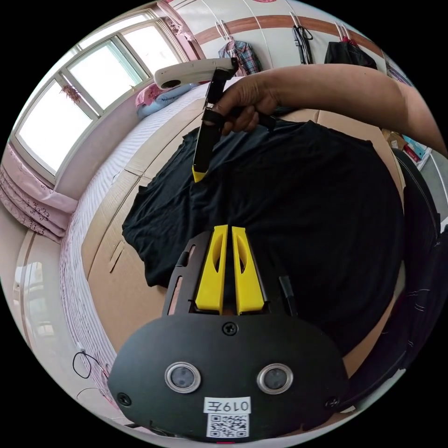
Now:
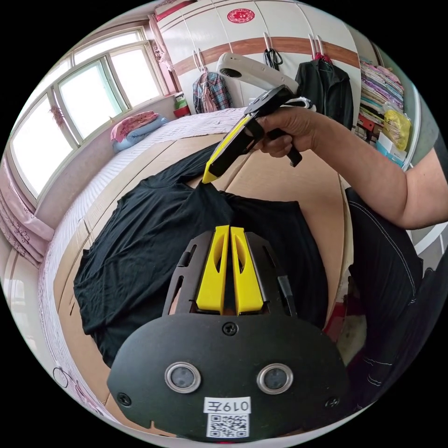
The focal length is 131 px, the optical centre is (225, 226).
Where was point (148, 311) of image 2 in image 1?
[288, 211]
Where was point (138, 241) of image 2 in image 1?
[246, 154]
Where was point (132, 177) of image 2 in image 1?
[188, 121]
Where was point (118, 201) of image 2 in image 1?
[184, 136]
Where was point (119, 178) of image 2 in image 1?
[167, 127]
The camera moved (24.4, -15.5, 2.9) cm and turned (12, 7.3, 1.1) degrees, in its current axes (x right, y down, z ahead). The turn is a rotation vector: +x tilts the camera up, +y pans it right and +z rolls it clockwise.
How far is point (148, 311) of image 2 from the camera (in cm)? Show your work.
In image 1: (288, 211)
Lens distortion: too large to triangulate
Depth ≈ 20.8 cm
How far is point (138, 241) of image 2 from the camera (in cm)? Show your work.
In image 1: (246, 154)
Lens distortion: too large to triangulate
Depth ≈ 30.9 cm
